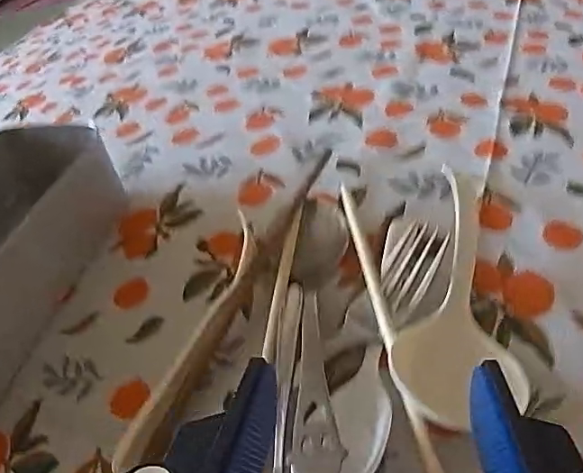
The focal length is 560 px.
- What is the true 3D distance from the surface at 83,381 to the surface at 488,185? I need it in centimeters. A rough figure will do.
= 24
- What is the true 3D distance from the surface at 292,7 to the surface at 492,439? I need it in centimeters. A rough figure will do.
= 55
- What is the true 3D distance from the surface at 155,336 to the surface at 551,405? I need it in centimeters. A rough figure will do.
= 18
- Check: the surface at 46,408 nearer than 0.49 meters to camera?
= Yep
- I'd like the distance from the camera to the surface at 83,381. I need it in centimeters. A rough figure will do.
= 25
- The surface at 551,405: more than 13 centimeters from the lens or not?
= Yep
